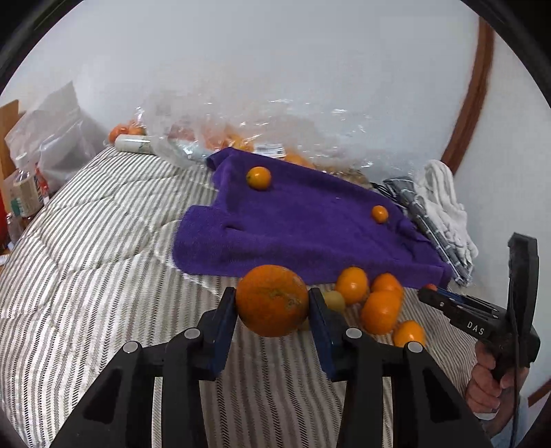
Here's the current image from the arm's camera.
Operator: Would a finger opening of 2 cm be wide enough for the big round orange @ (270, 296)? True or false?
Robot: false
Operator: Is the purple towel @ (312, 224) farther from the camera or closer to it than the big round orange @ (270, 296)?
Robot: farther
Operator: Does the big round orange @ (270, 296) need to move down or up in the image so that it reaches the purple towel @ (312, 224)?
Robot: up
